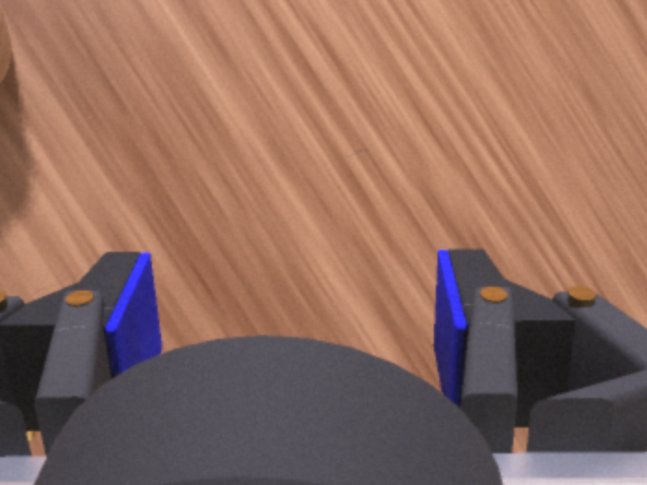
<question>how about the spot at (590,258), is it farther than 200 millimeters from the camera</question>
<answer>Yes</answer>
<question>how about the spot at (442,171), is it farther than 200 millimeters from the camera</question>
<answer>Yes</answer>
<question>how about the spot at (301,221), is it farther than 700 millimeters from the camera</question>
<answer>No</answer>
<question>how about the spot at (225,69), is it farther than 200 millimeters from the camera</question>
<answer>Yes</answer>
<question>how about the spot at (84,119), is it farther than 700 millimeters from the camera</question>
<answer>No</answer>
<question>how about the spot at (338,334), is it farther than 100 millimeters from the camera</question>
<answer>Yes</answer>
